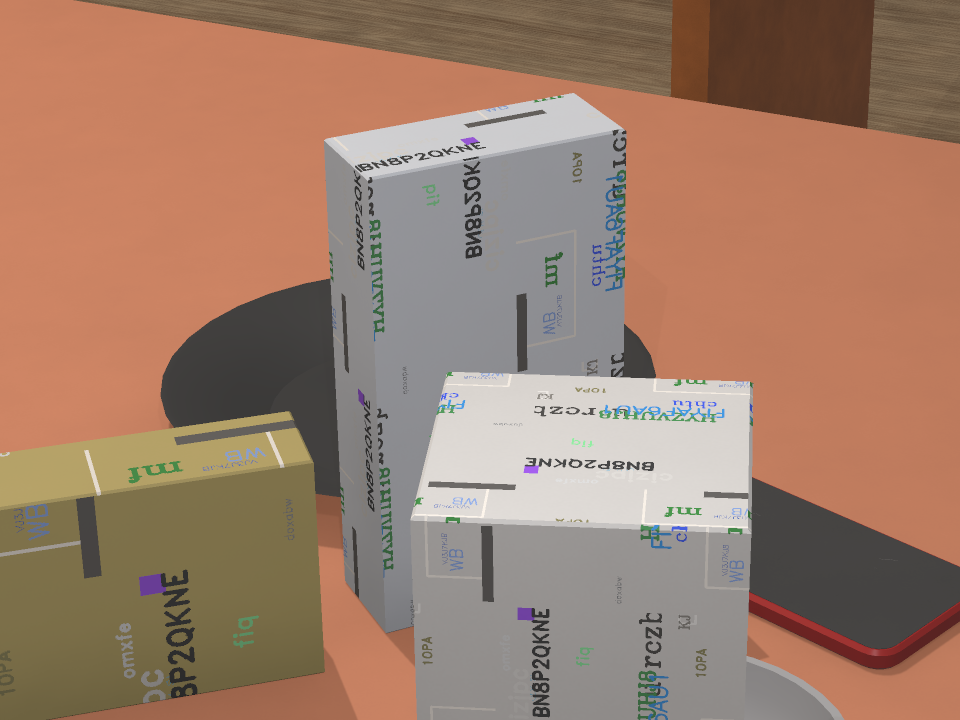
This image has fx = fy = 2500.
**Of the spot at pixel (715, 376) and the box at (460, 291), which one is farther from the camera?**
the spot at pixel (715, 376)

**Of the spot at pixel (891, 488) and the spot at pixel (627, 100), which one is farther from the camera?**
the spot at pixel (627, 100)

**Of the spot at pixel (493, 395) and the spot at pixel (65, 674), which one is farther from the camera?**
the spot at pixel (65, 674)

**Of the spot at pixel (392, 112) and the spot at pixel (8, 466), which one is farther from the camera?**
the spot at pixel (392, 112)

